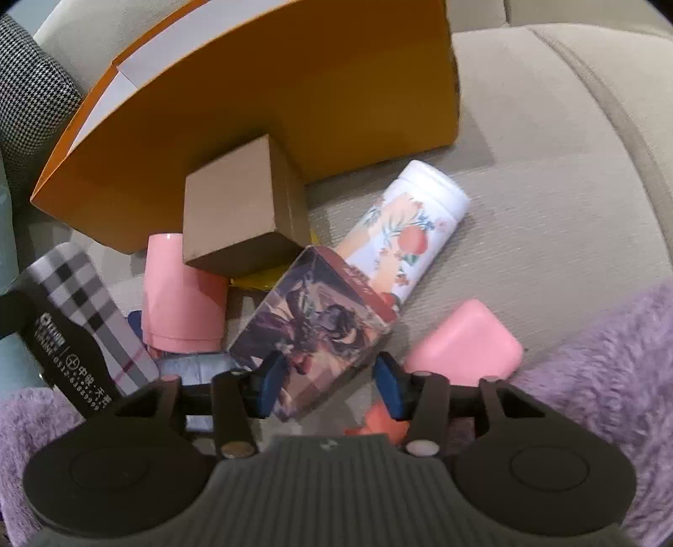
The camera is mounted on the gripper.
1. Is a brown cardboard cube visible? Return a boolean.
true
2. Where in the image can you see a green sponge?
no green sponge in this image
3. Find the real distance, not the image one, between pixel (396, 146) and the pink case at (462, 341). Give it in inches. Round it. Spell it out.
five inches
4. Could you estimate how far the illustrated box is from the camera? Give it in inches. Round it. Spell it out.
six inches
5. depth from camera for pixel (327, 298)
Give it in inches. Round it. Spell it out.
six inches
6. Can you tell how far pixel (99, 203) is from the camera? Give it in inches. Round it. Spell it out.
seven inches
7. What distance separates the pink cup at (181, 294) from pixel (491, 232)? Give it in inches. Round it. Spell it out.
seven inches
